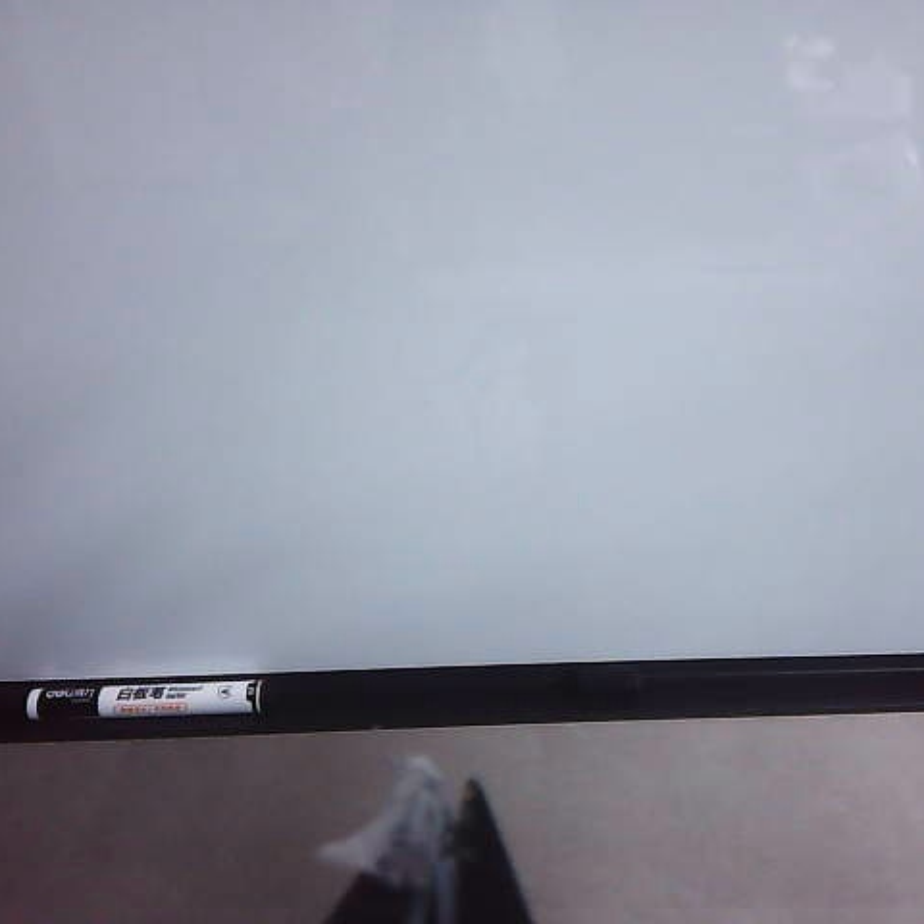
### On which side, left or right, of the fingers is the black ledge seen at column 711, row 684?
For the black ledge seen at column 711, row 684, it's right.

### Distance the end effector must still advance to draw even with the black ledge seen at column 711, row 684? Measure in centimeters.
About 28.2 cm along the axis.

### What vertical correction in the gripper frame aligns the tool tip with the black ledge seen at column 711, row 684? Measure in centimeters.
Shift 24.5 cm down.

